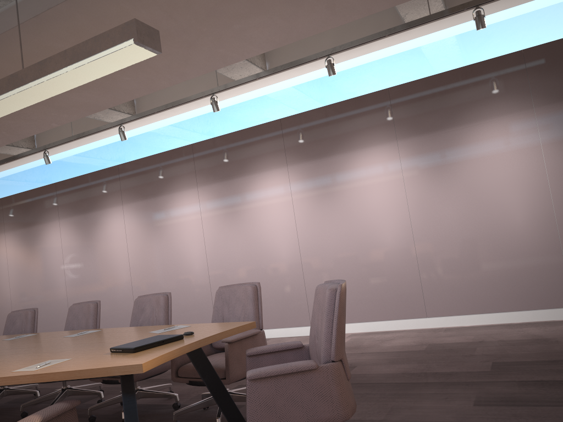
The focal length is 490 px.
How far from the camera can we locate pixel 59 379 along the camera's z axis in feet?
7.29

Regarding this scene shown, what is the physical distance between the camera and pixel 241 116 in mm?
7563

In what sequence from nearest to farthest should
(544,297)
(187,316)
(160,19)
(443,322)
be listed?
(160,19), (544,297), (443,322), (187,316)

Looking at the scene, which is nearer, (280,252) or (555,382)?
(555,382)

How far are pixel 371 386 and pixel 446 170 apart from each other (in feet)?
9.91

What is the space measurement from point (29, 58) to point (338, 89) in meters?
4.02

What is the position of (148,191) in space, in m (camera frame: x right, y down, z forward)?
(-2.16, -0.32, 7.93)

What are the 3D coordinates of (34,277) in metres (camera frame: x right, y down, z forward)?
(-4.62, 1.24, 9.13)

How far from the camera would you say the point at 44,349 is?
10.4 ft

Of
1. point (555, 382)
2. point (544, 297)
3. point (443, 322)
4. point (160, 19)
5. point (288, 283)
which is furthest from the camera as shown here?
point (288, 283)

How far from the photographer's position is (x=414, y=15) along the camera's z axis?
19.3 ft

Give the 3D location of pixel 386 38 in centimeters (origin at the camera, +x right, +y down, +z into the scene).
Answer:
(135, -222, 625)

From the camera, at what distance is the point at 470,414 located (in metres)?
2.99

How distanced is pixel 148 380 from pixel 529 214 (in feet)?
15.1

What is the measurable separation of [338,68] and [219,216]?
9.05 feet

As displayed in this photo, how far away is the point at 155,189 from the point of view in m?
7.87

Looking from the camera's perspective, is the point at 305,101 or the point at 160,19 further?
the point at 305,101

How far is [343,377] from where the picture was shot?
91.8 inches

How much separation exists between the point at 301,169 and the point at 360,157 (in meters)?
0.86

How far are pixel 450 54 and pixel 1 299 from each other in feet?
29.9

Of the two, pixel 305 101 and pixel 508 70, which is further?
pixel 305 101

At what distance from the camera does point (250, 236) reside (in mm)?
7070

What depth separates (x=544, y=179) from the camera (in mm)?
5408
